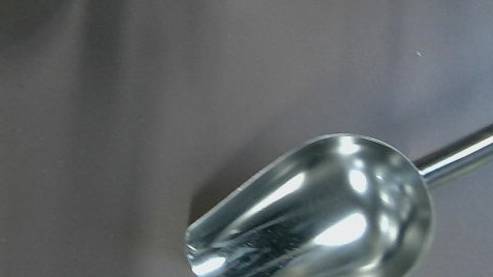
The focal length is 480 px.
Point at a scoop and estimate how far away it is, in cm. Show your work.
Pixel: (316, 232)
Opposite edges: (365, 137), (413, 267)
Size in the image = √((413 − 365)² + (267 − 137)²) = 139 px
Real size ≈ 8.0 cm
Distance = focal length × real size ÷ size in the image = 480 × 8.0 ÷ 139 = 27.6 cm
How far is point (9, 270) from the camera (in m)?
0.299
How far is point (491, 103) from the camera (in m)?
0.317
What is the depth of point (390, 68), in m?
0.313
